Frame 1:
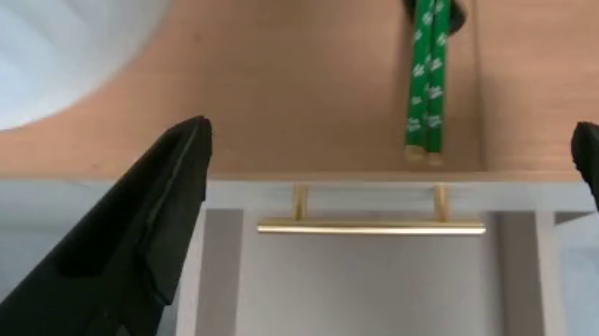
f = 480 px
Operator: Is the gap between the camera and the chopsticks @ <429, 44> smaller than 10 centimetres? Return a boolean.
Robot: false
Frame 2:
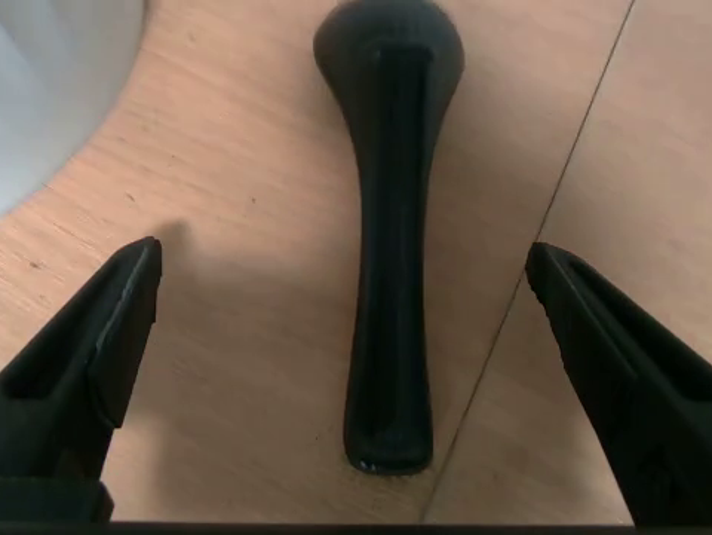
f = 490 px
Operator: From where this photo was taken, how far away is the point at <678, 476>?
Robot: It's about 7.7 centimetres away.
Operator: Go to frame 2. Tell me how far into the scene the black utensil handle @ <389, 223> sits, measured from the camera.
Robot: I'd estimate 14.2 centimetres.
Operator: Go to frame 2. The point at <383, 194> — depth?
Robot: Maybe 14.2 centimetres.
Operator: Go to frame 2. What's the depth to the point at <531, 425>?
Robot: Estimated at 14.7 centimetres.
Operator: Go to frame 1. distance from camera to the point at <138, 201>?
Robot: The point at <138, 201> sits about 9.7 centimetres away.
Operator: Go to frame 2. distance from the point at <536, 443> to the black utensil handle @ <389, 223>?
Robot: Best guess: 7.8 centimetres.
